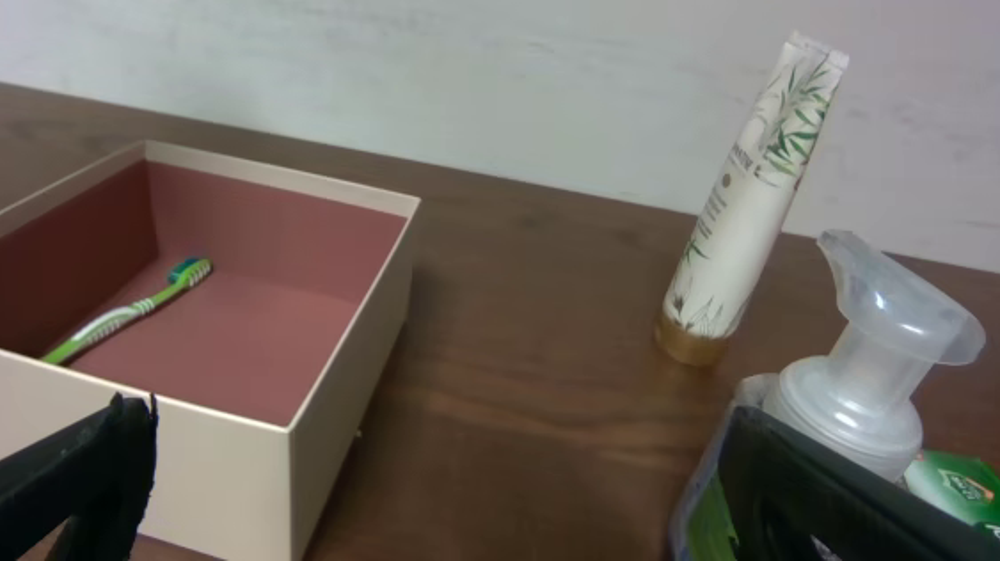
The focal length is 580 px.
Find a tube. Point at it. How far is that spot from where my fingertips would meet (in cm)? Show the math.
Where the fingertips would meet: pixel (434, 450), depth ≈ 9.5 cm
Tube: pixel (727, 251), depth ≈ 33.5 cm
Forward = object depth − fingertip depth = 33.5 − 9.5 = 24.0 cm
Right of the fingertips ≈ 17.1 cm
Down from the fingertips ≈ -2.8 cm
Straight-line distance = √(forward² + right² + down²) = √(24.0² + 17.1² + (-2.8)²) = 29.6 cm
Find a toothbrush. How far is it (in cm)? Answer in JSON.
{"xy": [189, 270], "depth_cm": 39.1}
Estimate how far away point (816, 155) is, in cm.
53.6
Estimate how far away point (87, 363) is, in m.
0.322
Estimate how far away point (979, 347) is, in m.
0.163
